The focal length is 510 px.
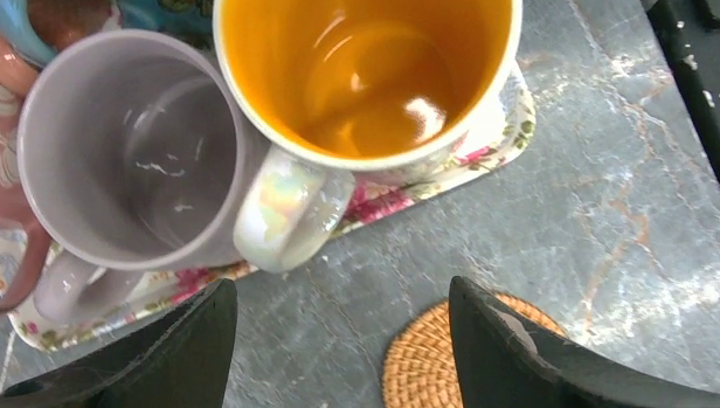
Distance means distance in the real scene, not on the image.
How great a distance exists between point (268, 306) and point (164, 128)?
0.360 ft

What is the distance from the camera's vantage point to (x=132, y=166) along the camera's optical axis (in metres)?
0.262

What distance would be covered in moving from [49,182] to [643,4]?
28.4cm

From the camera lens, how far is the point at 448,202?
0.261m

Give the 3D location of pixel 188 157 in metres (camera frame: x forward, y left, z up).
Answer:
(0.270, 0.092, 0.025)

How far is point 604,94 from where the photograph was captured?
25.5cm

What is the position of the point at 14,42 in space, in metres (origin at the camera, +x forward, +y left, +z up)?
(0.189, 0.130, 0.061)

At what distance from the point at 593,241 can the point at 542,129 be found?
6.1 cm

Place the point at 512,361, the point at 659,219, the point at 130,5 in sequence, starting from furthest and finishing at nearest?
the point at 659,219 → the point at 130,5 → the point at 512,361

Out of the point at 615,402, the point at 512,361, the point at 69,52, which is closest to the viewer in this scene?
the point at 615,402

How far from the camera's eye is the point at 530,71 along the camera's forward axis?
259 millimetres

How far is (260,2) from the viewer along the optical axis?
0.165 metres

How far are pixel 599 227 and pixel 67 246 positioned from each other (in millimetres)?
239

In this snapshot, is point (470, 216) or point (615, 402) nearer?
point (615, 402)

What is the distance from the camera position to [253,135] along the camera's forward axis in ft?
0.600

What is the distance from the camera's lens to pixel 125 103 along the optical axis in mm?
236

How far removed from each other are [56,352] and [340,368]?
0.166 m

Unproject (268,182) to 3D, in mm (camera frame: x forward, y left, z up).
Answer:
(160, 29, 7)

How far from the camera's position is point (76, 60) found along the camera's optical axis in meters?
0.190

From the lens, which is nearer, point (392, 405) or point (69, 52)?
point (69, 52)

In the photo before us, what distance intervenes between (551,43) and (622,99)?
0.045 meters

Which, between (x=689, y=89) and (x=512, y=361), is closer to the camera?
(x=512, y=361)

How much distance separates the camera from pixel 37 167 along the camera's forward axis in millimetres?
195
